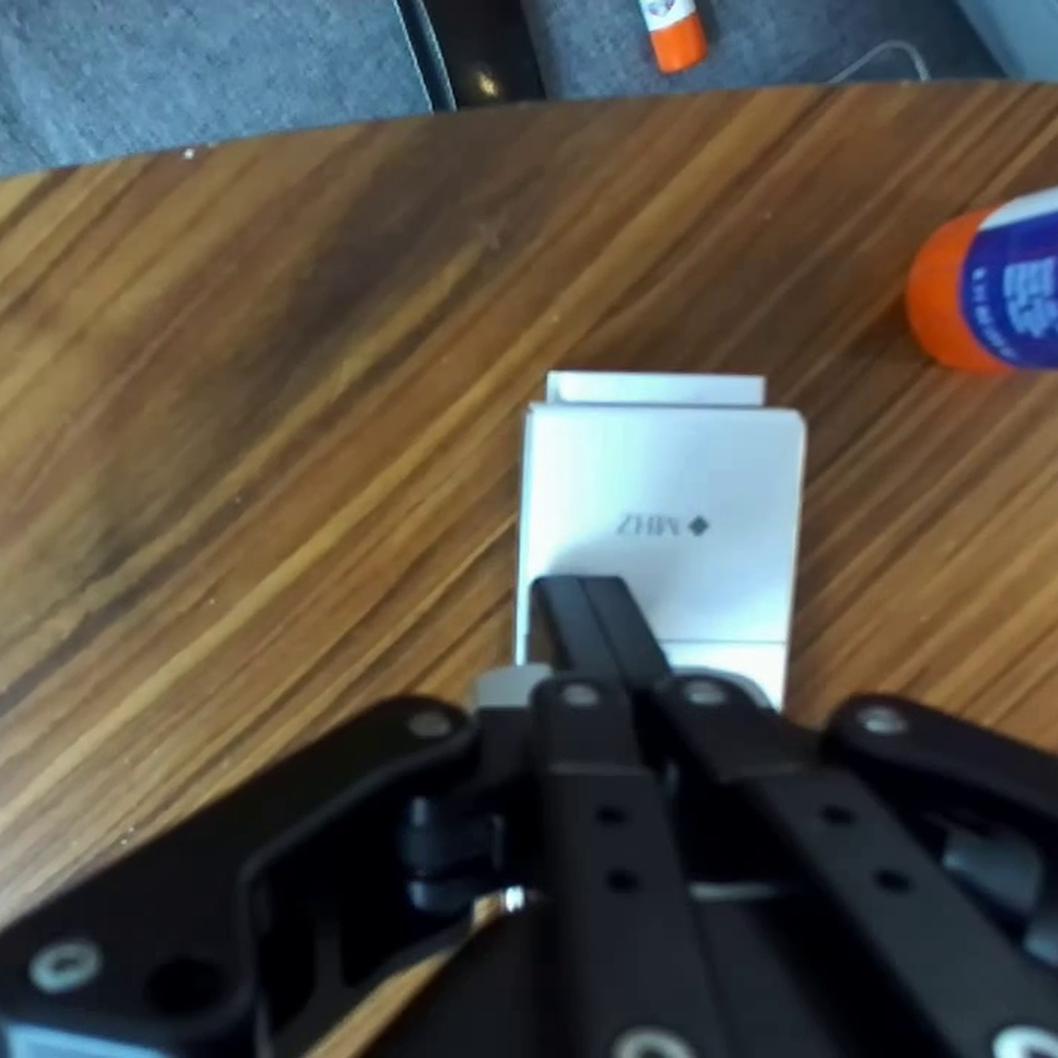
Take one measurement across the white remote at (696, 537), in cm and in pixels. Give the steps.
True span ≈ 4.4 cm
Edges: (518, 523), (798, 545)
Span in the image = √((798 - 518)² + (545 - 523)²) = 281 px
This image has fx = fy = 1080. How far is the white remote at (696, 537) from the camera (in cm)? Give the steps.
Distance = focal length · true span / span in the image = 1080 · 4.4 / 281 = 16.9 cm
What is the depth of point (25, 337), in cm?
17.9
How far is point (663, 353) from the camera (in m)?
0.18
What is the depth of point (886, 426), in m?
0.18
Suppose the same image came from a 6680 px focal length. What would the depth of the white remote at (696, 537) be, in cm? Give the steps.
Distance = focal length · true span / span in the image = 6680 · 4.4 / 281 = 104.6 cm
